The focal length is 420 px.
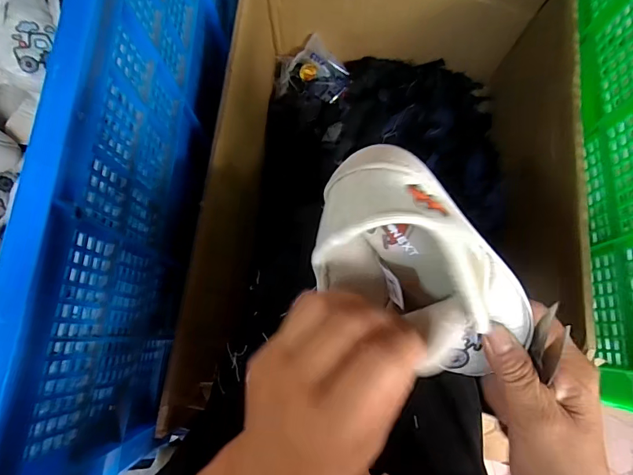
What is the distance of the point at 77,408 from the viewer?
358mm

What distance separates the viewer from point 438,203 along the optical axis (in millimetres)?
202

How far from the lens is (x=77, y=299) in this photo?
0.35 m

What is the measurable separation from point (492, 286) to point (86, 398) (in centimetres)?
34.8

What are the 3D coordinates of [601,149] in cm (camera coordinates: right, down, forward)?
(37.4, -11.5, 55.4)

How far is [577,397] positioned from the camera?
0.742 feet

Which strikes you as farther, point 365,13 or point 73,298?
point 365,13

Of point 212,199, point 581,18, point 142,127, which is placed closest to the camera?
point 142,127

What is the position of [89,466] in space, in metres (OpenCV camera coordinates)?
(-0.207, 0.208, 0.383)

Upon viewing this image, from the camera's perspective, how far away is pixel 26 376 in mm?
286

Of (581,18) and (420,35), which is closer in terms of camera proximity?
(581,18)

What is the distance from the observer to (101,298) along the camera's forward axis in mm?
383

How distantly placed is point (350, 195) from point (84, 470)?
14.30 inches

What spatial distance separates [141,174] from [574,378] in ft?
1.35

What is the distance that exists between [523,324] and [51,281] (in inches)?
12.31

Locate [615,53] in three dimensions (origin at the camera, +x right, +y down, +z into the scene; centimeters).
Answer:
(38.5, -23.7, 54.4)

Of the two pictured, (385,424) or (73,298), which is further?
(73,298)

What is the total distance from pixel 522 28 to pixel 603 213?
404 mm

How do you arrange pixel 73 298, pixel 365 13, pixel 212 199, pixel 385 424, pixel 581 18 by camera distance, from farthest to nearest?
pixel 365 13 → pixel 581 18 → pixel 212 199 → pixel 73 298 → pixel 385 424

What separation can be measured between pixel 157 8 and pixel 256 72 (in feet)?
0.85

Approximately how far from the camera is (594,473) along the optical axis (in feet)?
0.72

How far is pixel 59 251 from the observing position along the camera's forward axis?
30.6 cm

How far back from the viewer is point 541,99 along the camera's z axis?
25.84 inches
